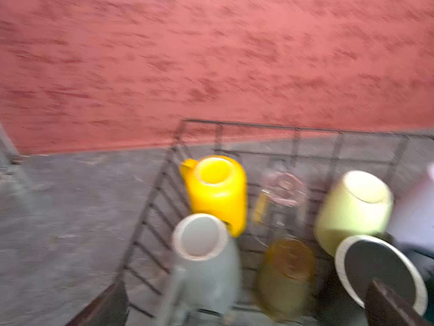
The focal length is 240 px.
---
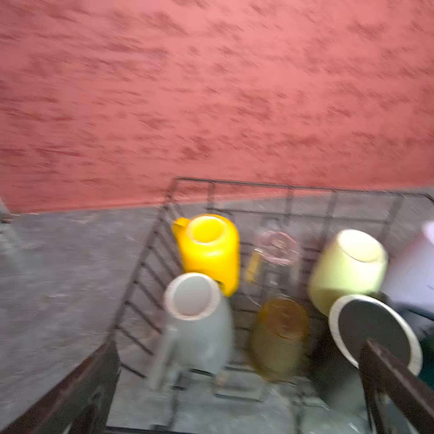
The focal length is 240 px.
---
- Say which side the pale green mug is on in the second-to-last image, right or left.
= right
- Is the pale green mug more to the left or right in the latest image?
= right
